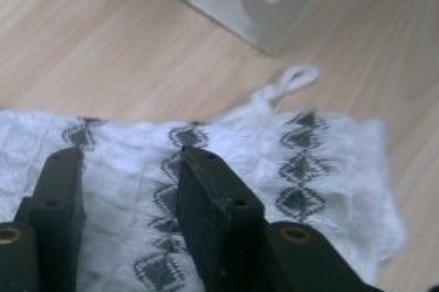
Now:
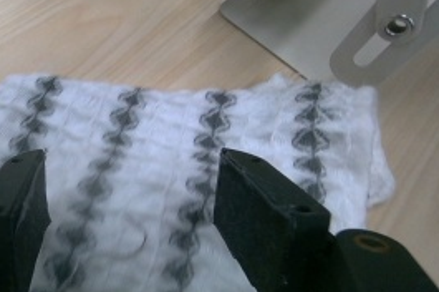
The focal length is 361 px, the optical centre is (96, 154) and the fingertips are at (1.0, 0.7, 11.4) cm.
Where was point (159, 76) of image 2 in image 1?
[62, 39]
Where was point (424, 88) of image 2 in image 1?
[350, 27]
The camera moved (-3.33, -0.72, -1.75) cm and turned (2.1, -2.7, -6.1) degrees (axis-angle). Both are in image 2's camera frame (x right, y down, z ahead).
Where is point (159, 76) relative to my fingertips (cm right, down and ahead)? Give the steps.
Match in image 1: (62, 39)
Lens distortion: small
Corrected for the turn = (62, 39) rotated by (-2.1, 2.7, 6.1) degrees = (91, 52)
Shift in x = 91 - 159 = -68 px
Pixels from centre = 91 - 96 = -5 px
Depth = (focal length · move right - pixels from centre · move ahead) / shift = (361 · (-3.33) - (-5) · (-1.75)) / (-68) = (-1202.13 - 8.75) / (-68) = -1210.88 / (-68) = 17.8 cm
Right of the camera = (x - centre x) · depth / focal length = (159 - 96) · 17.8 / 361 = 3.1 cm
Down from the camera = (y - centre y) · depth / focal length = (76 - 154) · 17.8 / 361 = -3.8 cm
Offset = (right, down, depth) - fingertips = (3.1, -3.8, 17.8) - (1.0, 0.7, 11.4) = (2.1, -4.5, 6.4) cm
If I closed now, would that point be between the fingertips? no
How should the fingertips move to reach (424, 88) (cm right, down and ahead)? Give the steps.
Match in image 1: (350, 27)
Lens distortion: small
Corrected for the turn = (350, 27) rotated by (-2.1, 2.7, 6.1) degrees = (385, 67)
Shift in x = 385 - 424 = -39 px
Pixels from centre = 385 - 96 = 289 px
Depth = (focal length · move right - pixels from centre · move ahead) / shift = (361 · (-3.33) - 289 · (-1.75)) / (-39) = (-1202.13 - (-505.75)) / (-39) = -696.38 / (-39) = 17.9 cm
Right of the camera ≈ 16.5 cm
Down from the camera ≈ -3.3 cm
Offset = (right, down, depth) - fingertips = (16.5, -3.3, 17.9) - (1.0, 0.7, 11.4) = (15.5, -4.0, 6.5) cm
If I closed now, would that point be between the fingertips? no
